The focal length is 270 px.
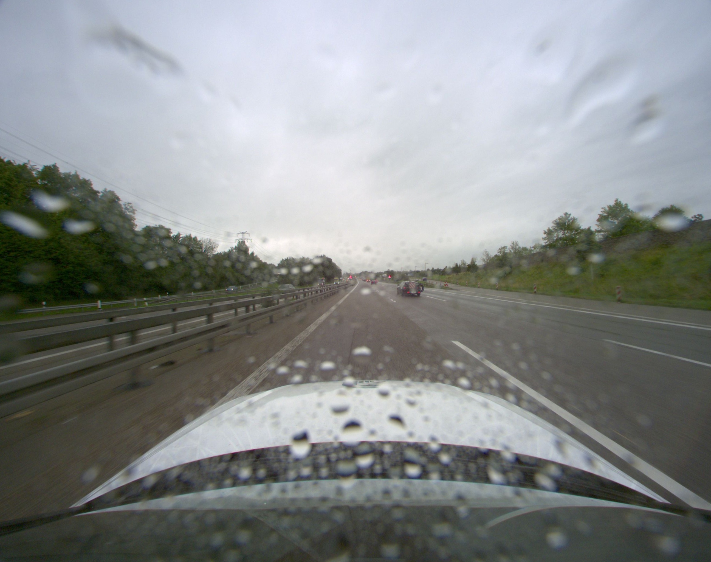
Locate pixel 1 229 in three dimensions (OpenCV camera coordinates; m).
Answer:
(-33.68, -4.65, 24.97)

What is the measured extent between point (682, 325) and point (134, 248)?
51831 millimetres

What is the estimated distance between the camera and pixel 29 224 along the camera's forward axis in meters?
29.7

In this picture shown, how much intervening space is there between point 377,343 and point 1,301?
132ft

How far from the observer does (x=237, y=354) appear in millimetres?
5705

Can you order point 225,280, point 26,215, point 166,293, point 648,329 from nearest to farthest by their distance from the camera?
point 648,329
point 26,215
point 166,293
point 225,280

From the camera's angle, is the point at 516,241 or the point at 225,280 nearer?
the point at 516,241

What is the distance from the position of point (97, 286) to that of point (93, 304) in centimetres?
792

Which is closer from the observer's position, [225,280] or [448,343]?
[448,343]

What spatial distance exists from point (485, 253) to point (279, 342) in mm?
83700

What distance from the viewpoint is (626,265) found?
24596 mm

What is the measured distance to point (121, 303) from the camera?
1362 inches

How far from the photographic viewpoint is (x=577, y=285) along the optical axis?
26858mm

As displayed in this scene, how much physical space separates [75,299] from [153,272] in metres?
13.7

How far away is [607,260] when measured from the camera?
2799 centimetres

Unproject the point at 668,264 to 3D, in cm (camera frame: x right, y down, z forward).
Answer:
(2380, -112, 2055)

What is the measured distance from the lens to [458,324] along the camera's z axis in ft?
29.5

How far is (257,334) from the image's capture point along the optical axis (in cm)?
793

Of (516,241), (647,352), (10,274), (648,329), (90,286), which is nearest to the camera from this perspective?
(647,352)

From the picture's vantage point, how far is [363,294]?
29353 mm

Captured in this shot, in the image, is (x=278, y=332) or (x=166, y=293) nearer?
(x=278, y=332)

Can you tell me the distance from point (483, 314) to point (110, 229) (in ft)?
152

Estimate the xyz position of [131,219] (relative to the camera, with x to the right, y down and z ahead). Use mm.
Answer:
(-39175, -10163, 45544)
